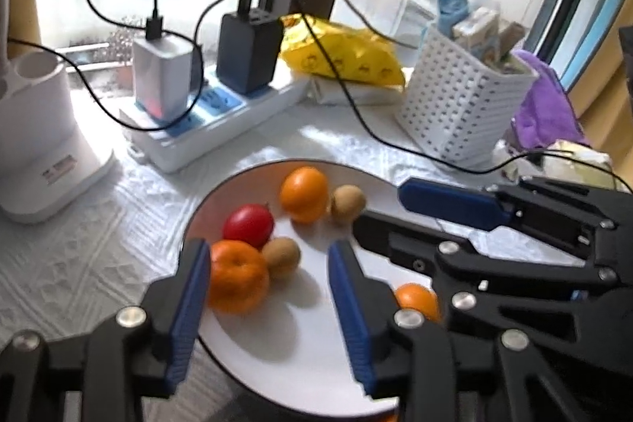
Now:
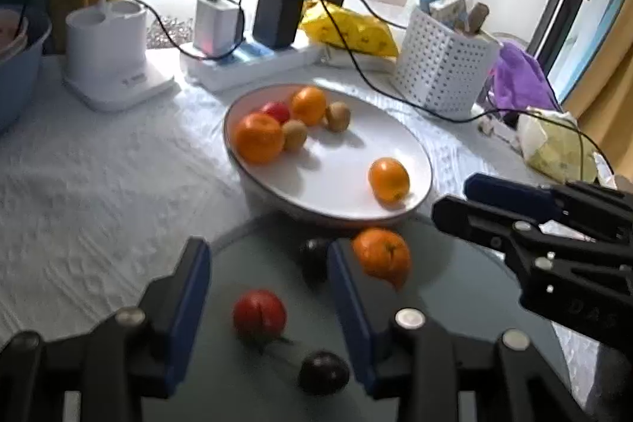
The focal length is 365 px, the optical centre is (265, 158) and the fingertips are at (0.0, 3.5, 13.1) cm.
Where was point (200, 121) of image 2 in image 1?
[150, 231]
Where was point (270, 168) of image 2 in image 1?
[253, 319]
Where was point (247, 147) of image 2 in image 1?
[219, 303]
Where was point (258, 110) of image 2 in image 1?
[231, 226]
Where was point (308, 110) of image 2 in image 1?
[303, 206]
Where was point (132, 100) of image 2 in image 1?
[56, 205]
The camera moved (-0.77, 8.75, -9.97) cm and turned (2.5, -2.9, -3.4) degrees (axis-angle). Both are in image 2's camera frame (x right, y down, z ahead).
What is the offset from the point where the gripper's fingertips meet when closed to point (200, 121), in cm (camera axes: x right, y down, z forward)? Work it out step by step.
Match in image 1: (150, 231)
Lens distortion: small
With the camera's turn undone = (150, 231) rotated by (-2.5, 2.9, 3.4) degrees = (164, 240)
Parallax in y = 240 - 121 = 119 px
Pixels from centre = 240 - 158 = 82 px
Depth = (focal length * move down - pixels from centre * move ahead) / parallax = (365 * 8.75 - 82 * (-9.97)) / 119 = (3193.75 - (-817.54)) / 119 = 4011.29 / 119 = 33.7 cm
Right of the camera = (x - centre x) * depth / focal length = (200 - 265) * 33.7 / 365 = -6.0 cm
Down from the camera = (y - centre y) * depth / focal length = (121 - 158) * 33.7 / 365 = -3.4 cm
From the fingertips = (right, down, depth) - fingertips = (-6.0, -3.4, 33.7) - (0.0, 3.5, 13.1) = (-6.0, -6.9, 20.6) cm
Between the fingers? no
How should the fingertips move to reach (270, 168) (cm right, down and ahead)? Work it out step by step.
Match in image 1: (253, 319)
Lens distortion: small
With the camera's turn undone = (253, 319) rotated by (-2.5, 2.9, 3.4) degrees = (261, 338)
Parallax in y = 338 - 168 = 170 px
Pixels from centre = 338 - 158 = 180 px
Depth = (focal length * move down - pixels from centre * move ahead) / parallax = (365 * 8.75 - 180 * (-9.97)) / 170 = (3193.75 - (-1794.6)) / 170 = 4988.35 / 170 = 29.3 cm
Right of the camera = (x - centre x) * depth / focal length = (270 - 265) * 29.3 / 365 = 0.4 cm
Down from the camera = (y - centre y) * depth / focal length = (168 - 158) * 29.3 / 365 = 0.8 cm
From the fingertips = (right, down, depth) - fingertips = (0.4, 0.8, 29.3) - (0.0, 3.5, 13.1) = (0.4, -2.7, 16.2) cm
Between the fingers? no
